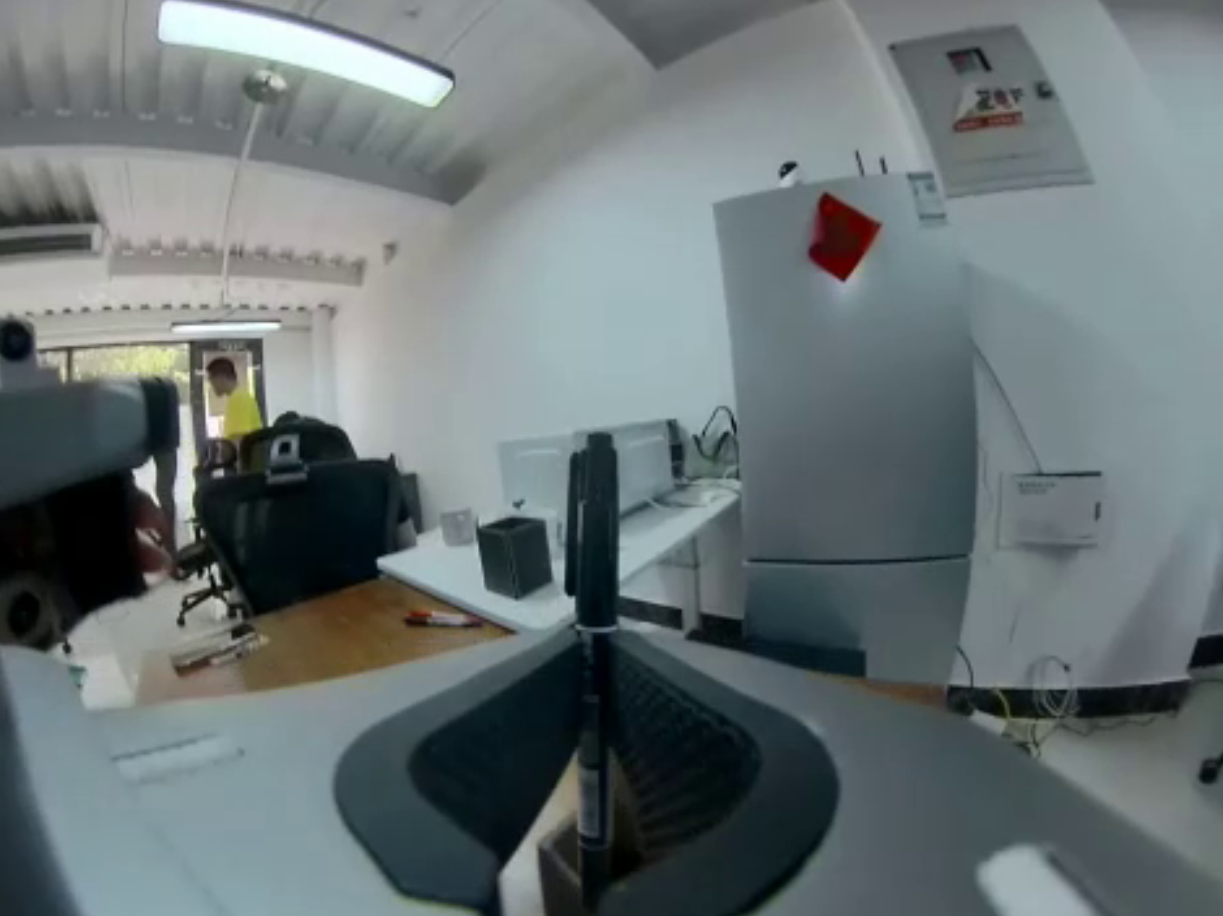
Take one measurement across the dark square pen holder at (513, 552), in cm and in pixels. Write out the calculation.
Actual span ≈ 11.1 cm
Edges: (482, 561), (546, 553)
Apparent span = √((546 − 482)² + (561 − 553)²) = 64 px
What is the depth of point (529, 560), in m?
0.63
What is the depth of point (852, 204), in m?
0.69
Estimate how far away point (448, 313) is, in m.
2.66
